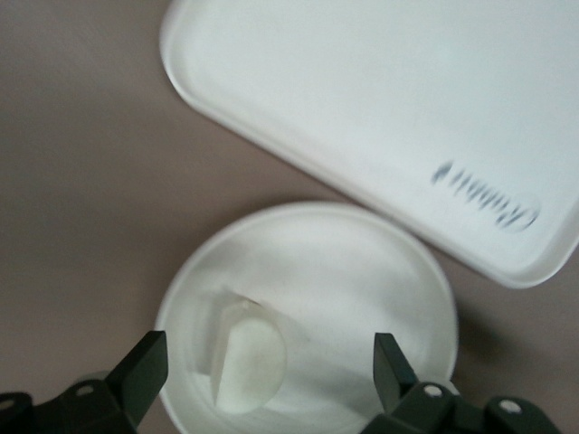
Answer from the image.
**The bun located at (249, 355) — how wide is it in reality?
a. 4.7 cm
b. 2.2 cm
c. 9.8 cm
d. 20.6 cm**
a

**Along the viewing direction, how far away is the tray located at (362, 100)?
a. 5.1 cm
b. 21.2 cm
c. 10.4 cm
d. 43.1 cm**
b

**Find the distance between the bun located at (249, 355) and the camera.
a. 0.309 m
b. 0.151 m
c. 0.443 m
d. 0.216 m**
d

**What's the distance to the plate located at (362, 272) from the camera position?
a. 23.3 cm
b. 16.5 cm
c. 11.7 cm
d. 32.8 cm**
a

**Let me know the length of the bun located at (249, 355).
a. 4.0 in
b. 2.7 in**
b

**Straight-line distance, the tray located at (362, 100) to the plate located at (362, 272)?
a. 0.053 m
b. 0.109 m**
b

